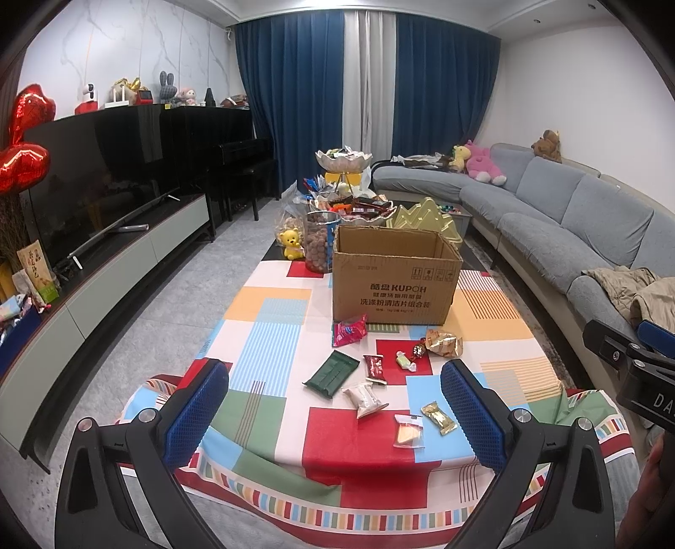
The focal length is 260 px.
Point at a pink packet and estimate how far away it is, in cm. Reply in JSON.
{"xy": [349, 330], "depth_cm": 45.7}
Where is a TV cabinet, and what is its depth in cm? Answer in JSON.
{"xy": [139, 249], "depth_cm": 105.3}
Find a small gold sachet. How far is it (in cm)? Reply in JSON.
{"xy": [439, 417], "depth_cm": 32.6}
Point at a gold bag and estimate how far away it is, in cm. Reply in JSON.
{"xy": [443, 343], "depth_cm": 41.3}
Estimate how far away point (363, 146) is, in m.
2.499
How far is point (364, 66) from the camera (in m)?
1.991
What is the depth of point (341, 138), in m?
2.457
